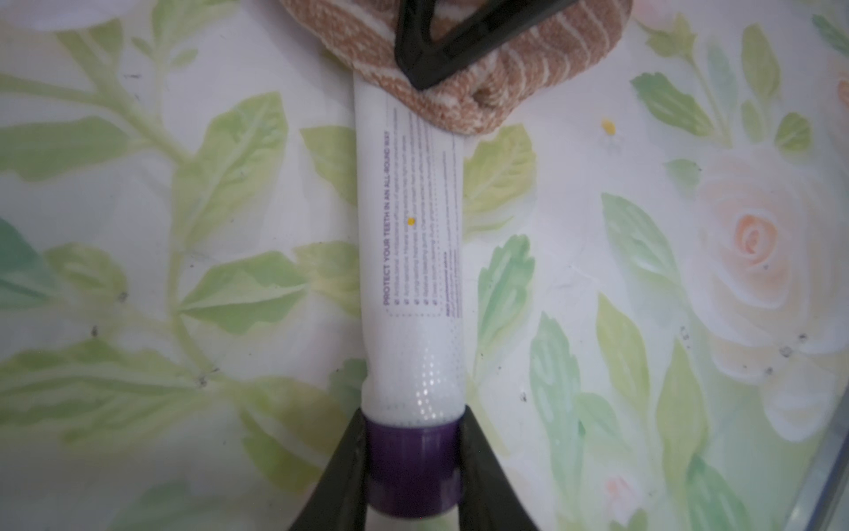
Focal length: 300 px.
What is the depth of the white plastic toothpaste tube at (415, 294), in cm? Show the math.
Actual span ≈ 3.3 cm
Opposite edges: (361, 296), (460, 294)
Span in pixels = √((460 - 361)² + (296 - 294)²) = 99 px
Distance = focal length × actual span / span in pixels = 300 × 3.3 / 99 = 10.0 cm
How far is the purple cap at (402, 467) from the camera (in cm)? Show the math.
Actual span ≈ 2.4 cm
Opposite edges: (368, 468), (459, 467)
Span in pixels = √((459 - 368)² + (468 - 467)²) = 91 px
Distance = focal length × actual span / span in pixels = 300 × 2.4 / 91 = 7.9 cm
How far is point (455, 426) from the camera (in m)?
0.083
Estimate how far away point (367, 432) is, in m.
0.084
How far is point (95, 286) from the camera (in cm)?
8.8
